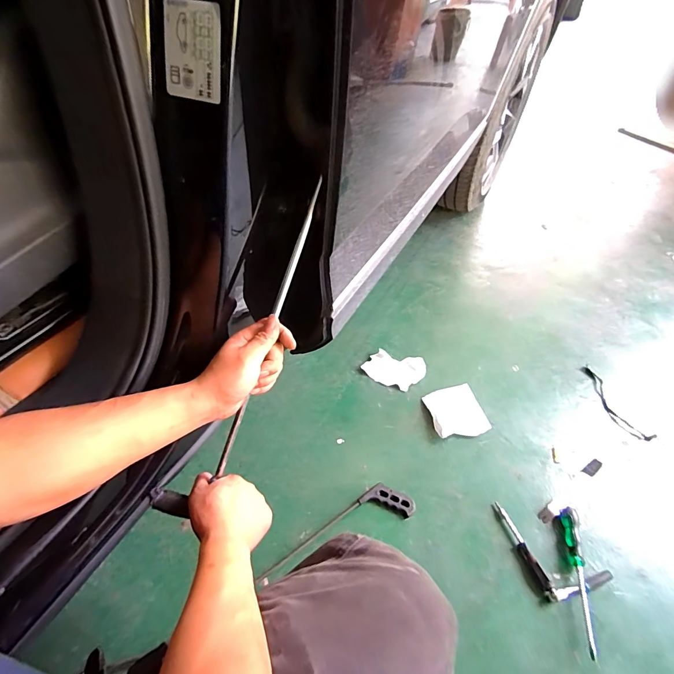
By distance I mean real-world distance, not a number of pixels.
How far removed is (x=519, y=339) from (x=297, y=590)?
101.4cm

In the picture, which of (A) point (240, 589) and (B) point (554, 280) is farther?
(B) point (554, 280)

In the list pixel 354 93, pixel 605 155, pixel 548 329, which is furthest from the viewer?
pixel 605 155

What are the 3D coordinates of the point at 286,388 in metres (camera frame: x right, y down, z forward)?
(-0.133, 0.136, 1.013)

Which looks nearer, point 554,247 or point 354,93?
point 354,93

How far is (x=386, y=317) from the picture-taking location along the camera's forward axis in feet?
3.982

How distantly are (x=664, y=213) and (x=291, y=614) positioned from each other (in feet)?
7.261

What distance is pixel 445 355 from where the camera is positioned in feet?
3.671

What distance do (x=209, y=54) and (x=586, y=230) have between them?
1.745 meters

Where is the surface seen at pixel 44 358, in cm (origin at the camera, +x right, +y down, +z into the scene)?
(-38.5, 2.9, 50.6)

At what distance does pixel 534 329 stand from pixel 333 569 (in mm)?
1036

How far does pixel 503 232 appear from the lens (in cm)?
155.6

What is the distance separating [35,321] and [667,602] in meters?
1.192

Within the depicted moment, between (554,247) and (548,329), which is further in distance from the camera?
(554,247)

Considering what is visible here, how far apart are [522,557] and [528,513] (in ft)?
0.316

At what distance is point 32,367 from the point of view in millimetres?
495

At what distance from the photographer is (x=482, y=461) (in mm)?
927

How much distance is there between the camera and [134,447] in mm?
420

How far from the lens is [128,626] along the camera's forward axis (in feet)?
2.266

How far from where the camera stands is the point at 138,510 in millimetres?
512

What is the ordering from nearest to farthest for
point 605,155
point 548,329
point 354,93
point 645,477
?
1. point 354,93
2. point 645,477
3. point 548,329
4. point 605,155

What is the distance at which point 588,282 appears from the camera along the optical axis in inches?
54.27

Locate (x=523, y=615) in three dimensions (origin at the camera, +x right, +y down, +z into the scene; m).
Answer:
(0.357, 0.533, 0.733)
